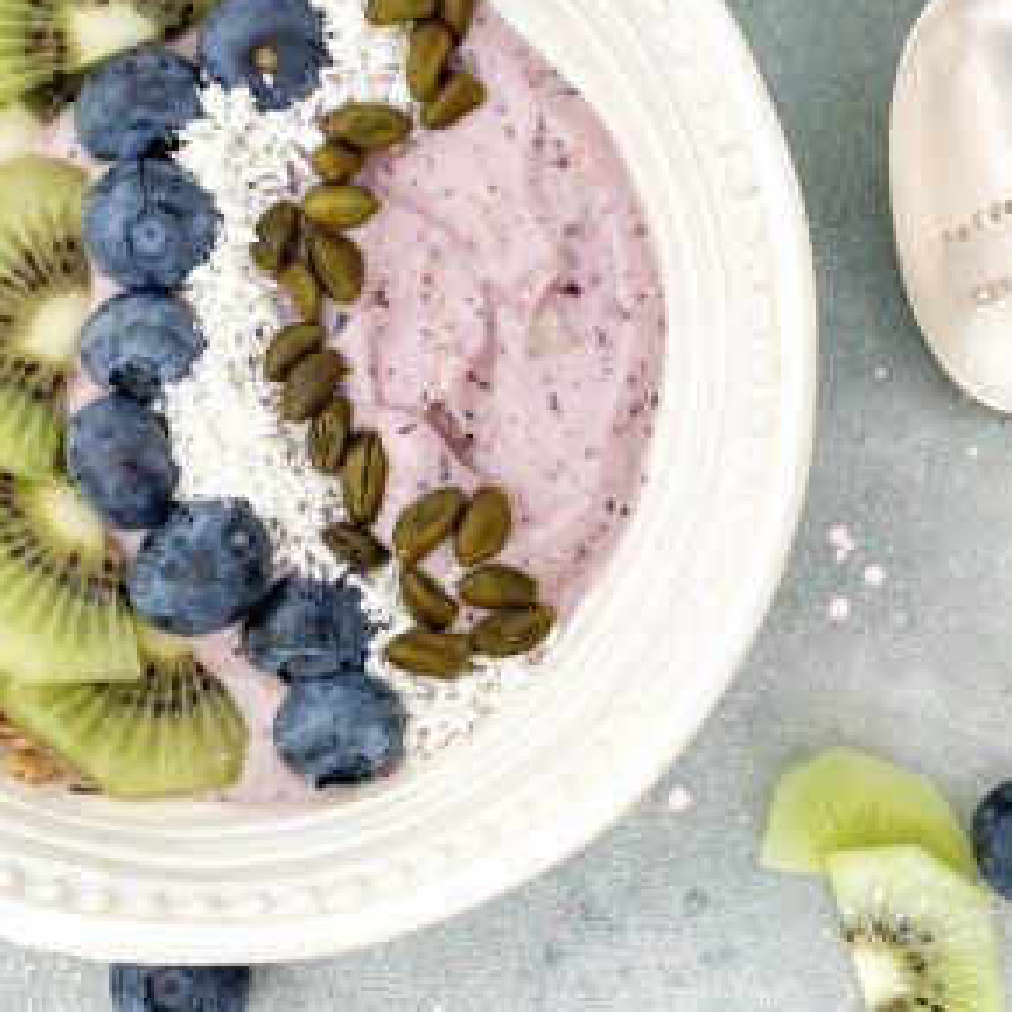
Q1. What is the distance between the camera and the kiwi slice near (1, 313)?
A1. Its depth is about 45.7 cm.

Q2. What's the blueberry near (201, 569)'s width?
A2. Close to 1.9 cm.

